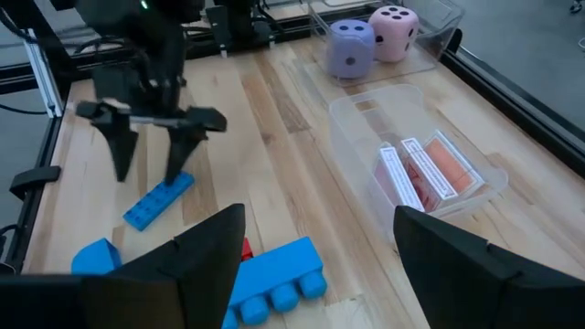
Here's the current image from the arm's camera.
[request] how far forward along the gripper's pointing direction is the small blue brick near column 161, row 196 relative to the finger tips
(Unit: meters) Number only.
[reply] 0.258
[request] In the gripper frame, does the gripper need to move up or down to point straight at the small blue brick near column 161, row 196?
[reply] down
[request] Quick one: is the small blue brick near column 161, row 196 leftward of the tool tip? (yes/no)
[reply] yes
